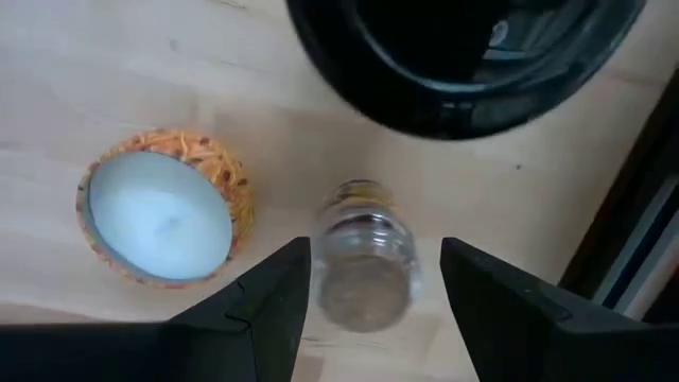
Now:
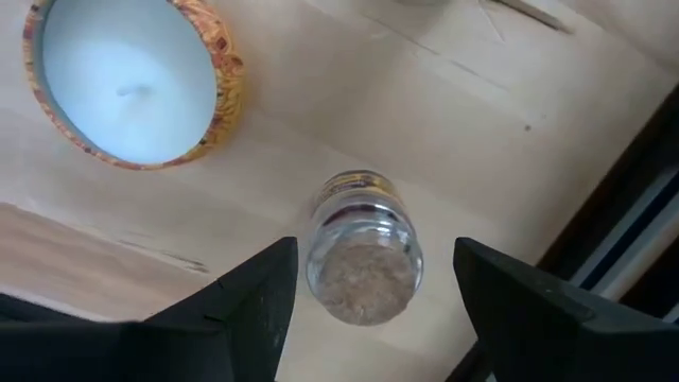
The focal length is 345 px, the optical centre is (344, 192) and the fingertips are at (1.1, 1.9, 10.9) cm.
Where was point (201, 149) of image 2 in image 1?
[227, 262]
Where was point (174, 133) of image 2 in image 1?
[204, 250]
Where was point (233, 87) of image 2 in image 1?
[244, 206]
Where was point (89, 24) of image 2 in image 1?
[123, 186]
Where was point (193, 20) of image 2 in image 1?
[201, 169]
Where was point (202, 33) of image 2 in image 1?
[209, 177]
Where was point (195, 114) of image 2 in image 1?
[217, 237]
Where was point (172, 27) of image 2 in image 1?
[186, 176]
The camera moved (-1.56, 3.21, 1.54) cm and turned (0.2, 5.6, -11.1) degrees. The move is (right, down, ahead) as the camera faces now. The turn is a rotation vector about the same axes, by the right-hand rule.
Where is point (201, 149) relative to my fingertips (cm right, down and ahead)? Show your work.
Match in image 1: (227, 262)
Lens distortion: small
Without the rotation = (227, 262) rotated by (-0.2, -5.6, 11.1) degrees = (176, 238)
Shift in y = 238 - 149 = 89 px
Pixels from centre = 238 - 192 = 46 px
Depth = (focal length * move down - pixels from centre * move ahead) / shift = (345 * 3.21 - 46 * 1.54) / 89 = (1107.45 - 70.84) / 89 = 1036.61 / 89 = 11.6 cm
Right of the camera = (x - centre x) * depth / focal length = (201 - 344) * 11.6 / 345 = -4.8 cm
Down from the camera = (y - centre y) * depth / focal length = (149 - 192) * 11.6 / 345 = -1.4 cm
From the fingertips = (right, down, depth) - fingertips = (-4.8, -1.4, 11.6) - (1.1, 1.9, 10.9) = (-5.9, -3.3, 0.7) cm
Is that point where the fingertips would close? no
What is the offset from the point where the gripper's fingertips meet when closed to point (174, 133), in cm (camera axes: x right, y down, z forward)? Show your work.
Match in image 1: (204, 250)
Lens distortion: small
Without the rotation = (204, 250) rotated by (-0.2, -5.6, 11.1) degrees = (154, 221)
Shift in y = 221 - 133 = 88 px
Pixels from centre = 221 - 192 = 29 px
Depth = (focal length * move down - pixels from centre * move ahead) / shift = (345 * 3.21 - 29 * 1.54) / 88 = (1107.45 - 44.66) / 88 = 1062.79 / 88 = 12.1 cm
Right of the camera = (x - centre x) * depth / focal length = (174 - 344) * 12.1 / 345 = -6.0 cm
Down from the camera = (y - centre y) * depth / focal length = (133 - 192) * 12.1 / 345 = -2.1 cm
From the fingertips = (right, down, depth) - fingertips = (-6.0, -2.1, 12.1) - (1.1, 1.9, 10.9) = (-7.1, -4.0, 1.2) cm
Is that point where the fingertips would close? no
